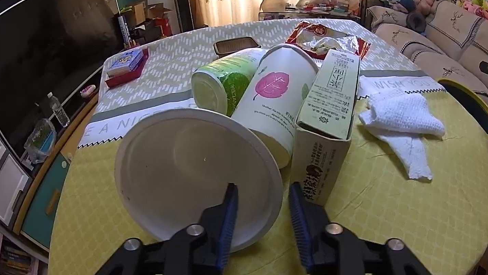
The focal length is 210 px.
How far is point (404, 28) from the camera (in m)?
1.445
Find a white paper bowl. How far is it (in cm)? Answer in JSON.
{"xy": [176, 162], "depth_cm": 12.1}
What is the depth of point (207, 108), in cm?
20.6
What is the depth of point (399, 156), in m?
0.165
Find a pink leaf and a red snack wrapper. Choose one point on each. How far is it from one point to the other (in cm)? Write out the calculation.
Pink leaf: at (272, 86), depth ≈ 14.7 cm
Red snack wrapper: at (316, 39), depth ≈ 23.9 cm
Difference in the image plane ≈ 10.9 cm
Depth difference = 23.9 − 14.7 = 9.2 cm
Total distance = √(difference in the image plane² + depth difference²) = √(10.9² + 9.2²) = 14.3 cm
